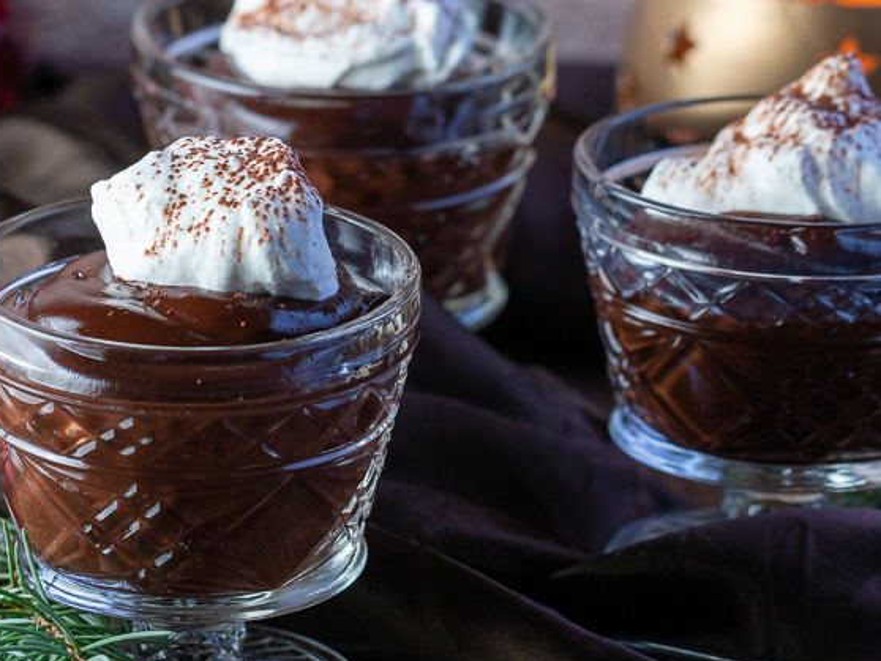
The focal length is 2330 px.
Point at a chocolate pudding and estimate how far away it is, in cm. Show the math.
Pixel: (376, 134)
Endpoints: (133, 49), (524, 175)
Size in pixels = √((524 − 133)² + (175 − 49)²) = 411 px
Actual size ≈ 9.1 cm
Depth = focal length × actual size / size in pixels = 2330 × 9.1 / 411 = 51.6 cm
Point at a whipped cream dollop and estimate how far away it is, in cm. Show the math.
Pixel: (349, 21)
Endpoints: (223, 27), (472, 14)
Size in pixels = √((472 − 223)² + (27 − 14)²) = 249 px
Actual size ≈ 5.5 cm
Depth = focal length × actual size / size in pixels = 2330 × 5.5 / 249 = 51.5 cm
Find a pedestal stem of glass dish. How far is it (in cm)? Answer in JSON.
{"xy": [194, 657], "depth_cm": 42.4}
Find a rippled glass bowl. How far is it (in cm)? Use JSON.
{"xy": [198, 486], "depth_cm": 38.4}
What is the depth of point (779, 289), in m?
0.441
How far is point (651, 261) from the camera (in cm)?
45.5
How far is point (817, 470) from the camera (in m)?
0.465
